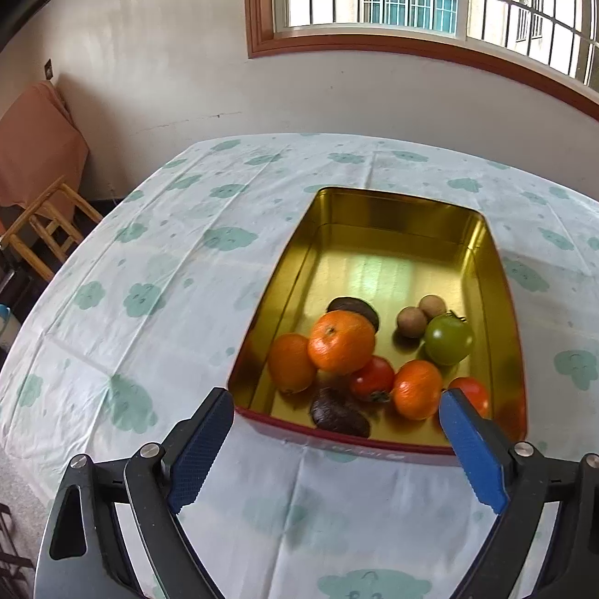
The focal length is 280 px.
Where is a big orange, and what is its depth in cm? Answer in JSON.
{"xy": [293, 373], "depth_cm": 17.5}
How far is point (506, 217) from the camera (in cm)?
34.2
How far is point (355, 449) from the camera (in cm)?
14.9
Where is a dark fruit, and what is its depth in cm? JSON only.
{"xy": [331, 414], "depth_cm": 14.7}
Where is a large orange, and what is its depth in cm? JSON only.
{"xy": [342, 342], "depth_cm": 16.0}
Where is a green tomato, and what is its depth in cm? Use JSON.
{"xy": [449, 335], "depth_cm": 19.0}
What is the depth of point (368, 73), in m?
0.714
